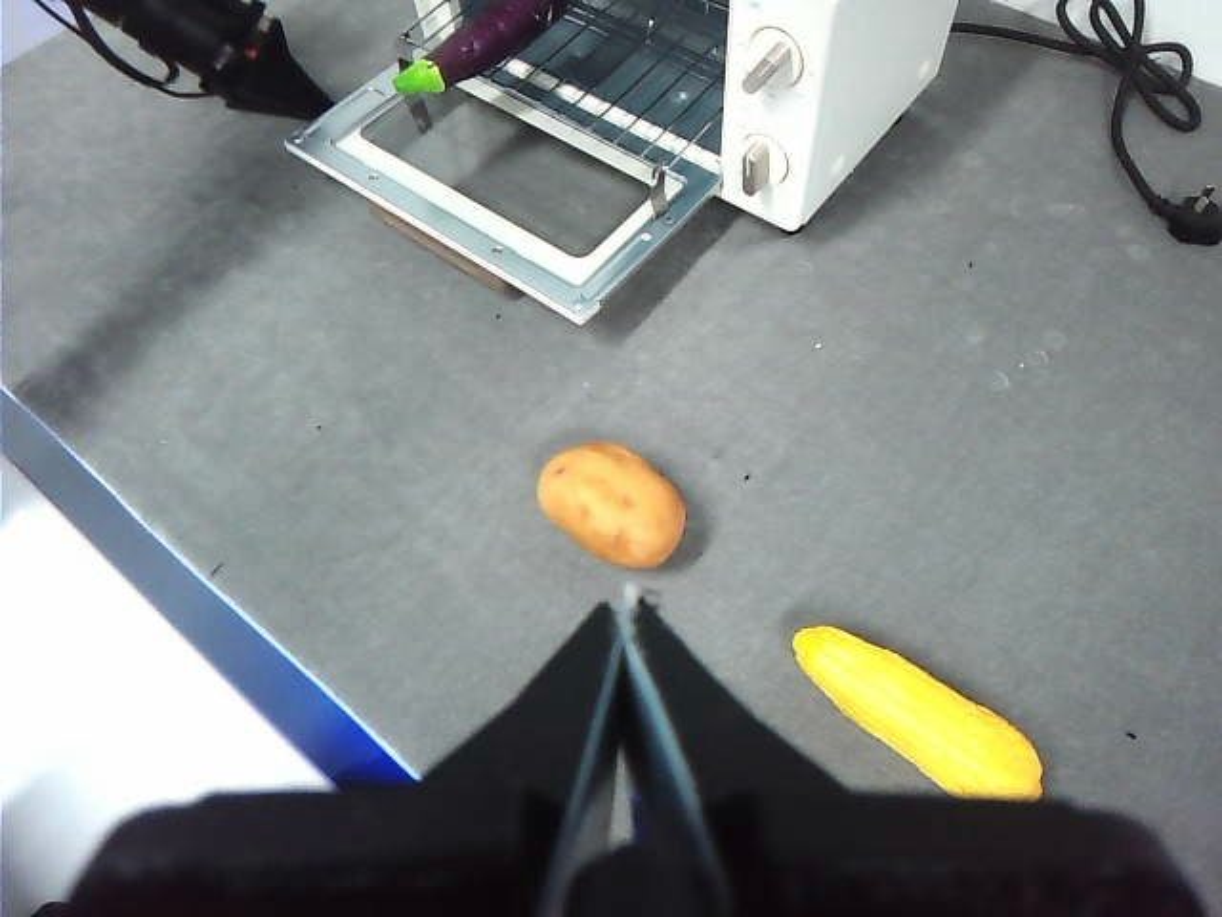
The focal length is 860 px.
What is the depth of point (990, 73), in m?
0.714
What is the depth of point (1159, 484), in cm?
52.6
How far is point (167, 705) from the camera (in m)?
0.486
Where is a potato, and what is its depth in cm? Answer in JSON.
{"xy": [604, 495], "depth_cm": 47.9}
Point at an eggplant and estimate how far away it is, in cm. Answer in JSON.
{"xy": [468, 58], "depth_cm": 59.5}
